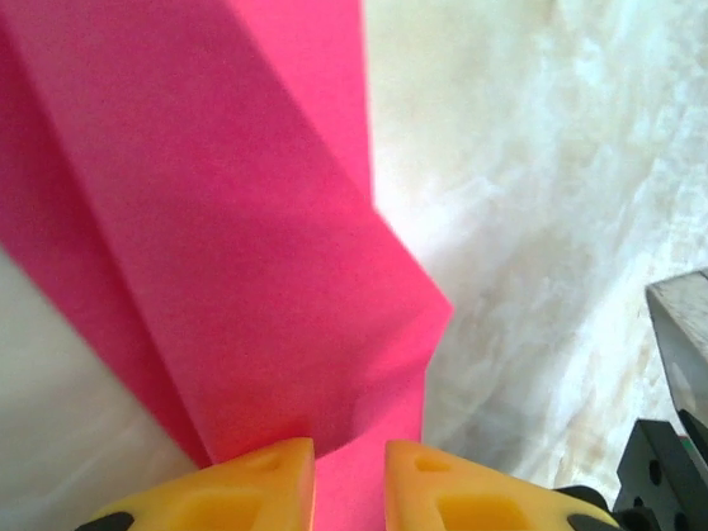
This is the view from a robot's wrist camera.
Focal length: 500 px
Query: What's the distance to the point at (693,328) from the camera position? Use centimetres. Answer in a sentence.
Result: Measured from the camera, the point at (693,328) is 7.8 centimetres away.
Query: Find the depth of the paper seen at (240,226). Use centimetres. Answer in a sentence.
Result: The paper seen at (240,226) is at a depth of 7.2 centimetres.
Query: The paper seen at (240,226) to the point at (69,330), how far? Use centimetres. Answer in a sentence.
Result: The estimated distance from the point at (69,330) to the paper seen at (240,226) is 2.8 centimetres.
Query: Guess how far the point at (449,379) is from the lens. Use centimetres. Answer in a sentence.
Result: The estimated depth of the point at (449,379) from the camera is 14.0 centimetres.
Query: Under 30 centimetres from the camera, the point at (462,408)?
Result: yes
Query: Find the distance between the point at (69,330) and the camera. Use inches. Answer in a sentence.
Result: The point at (69,330) has a depth from the camera of 2.7 inches.
